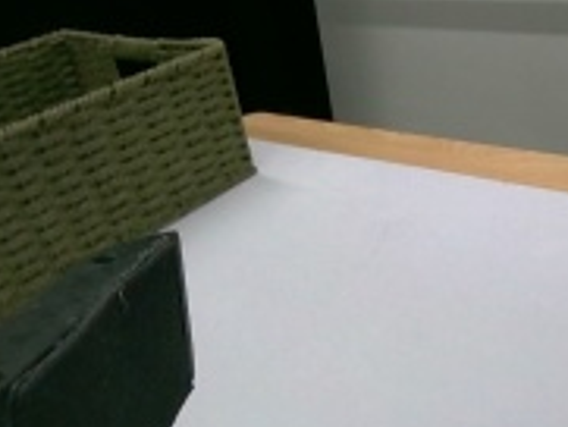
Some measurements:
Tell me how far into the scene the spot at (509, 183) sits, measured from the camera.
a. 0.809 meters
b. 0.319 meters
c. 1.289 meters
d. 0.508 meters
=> d
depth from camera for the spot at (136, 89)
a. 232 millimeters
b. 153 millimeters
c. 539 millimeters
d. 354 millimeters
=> c
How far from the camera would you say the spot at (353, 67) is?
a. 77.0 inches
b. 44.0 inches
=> a
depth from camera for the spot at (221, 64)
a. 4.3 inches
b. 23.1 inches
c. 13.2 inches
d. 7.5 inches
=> b
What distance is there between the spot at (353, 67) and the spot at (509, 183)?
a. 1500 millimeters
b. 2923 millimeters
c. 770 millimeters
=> a
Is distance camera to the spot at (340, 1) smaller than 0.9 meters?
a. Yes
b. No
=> b
